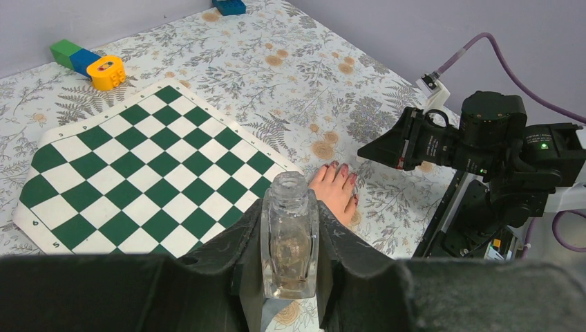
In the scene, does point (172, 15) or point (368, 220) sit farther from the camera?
point (172, 15)

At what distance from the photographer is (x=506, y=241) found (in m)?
0.55

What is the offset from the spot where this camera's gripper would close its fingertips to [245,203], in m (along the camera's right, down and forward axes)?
(-0.075, 0.036, 0.321)

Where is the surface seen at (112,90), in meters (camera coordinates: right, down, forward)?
(-0.329, -0.141, 0.531)

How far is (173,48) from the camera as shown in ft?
2.08

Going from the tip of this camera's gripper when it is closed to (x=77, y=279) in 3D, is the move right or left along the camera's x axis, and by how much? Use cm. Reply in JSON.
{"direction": "left", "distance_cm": 2.2}

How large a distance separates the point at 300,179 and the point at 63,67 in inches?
24.78

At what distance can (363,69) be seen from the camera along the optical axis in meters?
0.76

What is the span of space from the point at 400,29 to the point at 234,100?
0.47 m

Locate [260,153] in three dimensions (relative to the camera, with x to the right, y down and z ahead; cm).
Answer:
(-6.0, -2.7, 53.1)

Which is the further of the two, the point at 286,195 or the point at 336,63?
the point at 336,63

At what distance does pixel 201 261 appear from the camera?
74mm

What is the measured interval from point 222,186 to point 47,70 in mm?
384

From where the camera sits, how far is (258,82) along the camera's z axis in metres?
0.64

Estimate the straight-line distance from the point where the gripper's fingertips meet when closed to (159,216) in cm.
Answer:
34.0

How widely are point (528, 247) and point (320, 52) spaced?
61.1cm

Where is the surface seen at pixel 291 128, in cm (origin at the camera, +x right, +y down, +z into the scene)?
(-0.6, -7.9, 58.3)

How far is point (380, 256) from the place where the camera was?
0.265 feet

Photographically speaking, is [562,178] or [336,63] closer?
[562,178]

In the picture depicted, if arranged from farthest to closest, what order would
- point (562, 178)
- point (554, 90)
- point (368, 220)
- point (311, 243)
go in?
1. point (554, 90)
2. point (368, 220)
3. point (562, 178)
4. point (311, 243)

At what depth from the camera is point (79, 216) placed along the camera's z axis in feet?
1.31

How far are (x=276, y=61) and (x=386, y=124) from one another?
292 mm

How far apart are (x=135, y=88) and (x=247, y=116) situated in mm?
212

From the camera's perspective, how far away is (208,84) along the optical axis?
0.60 m

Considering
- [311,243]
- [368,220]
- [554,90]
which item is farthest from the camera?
[554,90]

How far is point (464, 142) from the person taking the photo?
413 mm

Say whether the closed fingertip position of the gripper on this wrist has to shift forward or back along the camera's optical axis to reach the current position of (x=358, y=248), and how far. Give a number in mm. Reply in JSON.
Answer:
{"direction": "back", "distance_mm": 63}
